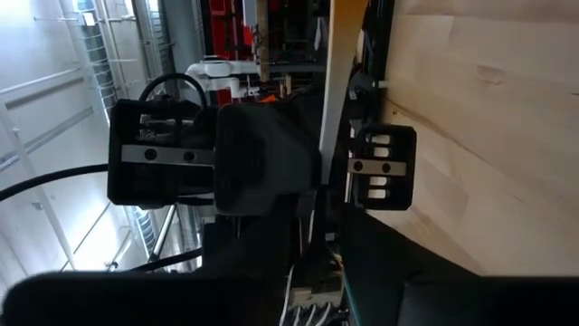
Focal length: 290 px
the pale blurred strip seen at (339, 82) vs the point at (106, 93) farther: The point at (106, 93).
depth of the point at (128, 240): 4.28 m.
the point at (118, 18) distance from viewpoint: 3.56 m.
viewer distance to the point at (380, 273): 0.07 m.
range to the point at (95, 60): 3.43 m.
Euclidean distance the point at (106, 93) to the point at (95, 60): 0.40 m.
